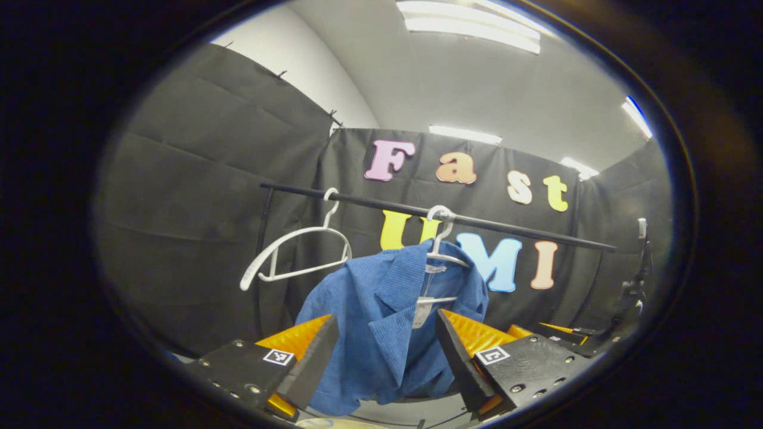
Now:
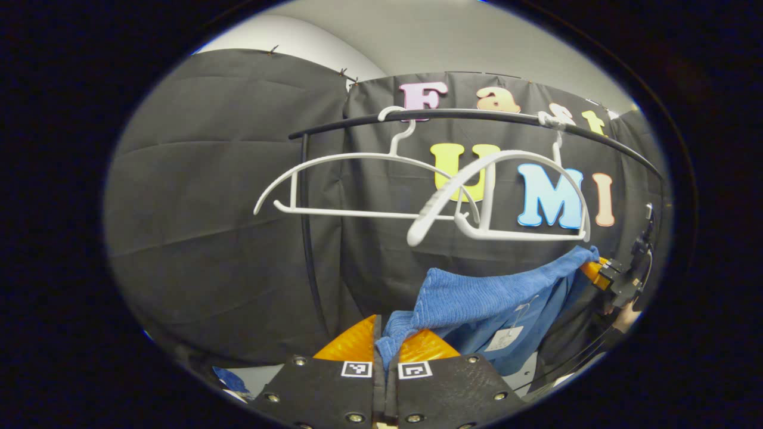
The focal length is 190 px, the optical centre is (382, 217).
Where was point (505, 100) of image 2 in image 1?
[464, 168]
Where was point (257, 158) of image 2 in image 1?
[235, 184]
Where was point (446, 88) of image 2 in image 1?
[413, 150]
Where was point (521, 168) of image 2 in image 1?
[458, 237]
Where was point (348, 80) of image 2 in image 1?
[334, 123]
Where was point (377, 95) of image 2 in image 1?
[352, 146]
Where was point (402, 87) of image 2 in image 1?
[375, 142]
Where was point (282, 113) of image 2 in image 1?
[266, 147]
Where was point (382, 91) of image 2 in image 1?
[358, 143]
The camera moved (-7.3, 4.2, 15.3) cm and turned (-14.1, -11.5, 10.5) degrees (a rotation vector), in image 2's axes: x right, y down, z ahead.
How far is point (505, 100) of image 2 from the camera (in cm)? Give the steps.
Same point in image 1: (464, 168)
Lens distortion: too large to triangulate
Depth by eye ≈ 72.0 cm
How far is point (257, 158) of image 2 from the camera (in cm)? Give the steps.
Same point in image 1: (235, 184)
Lens distortion: too large to triangulate
Depth by eye ≈ 67.8 cm
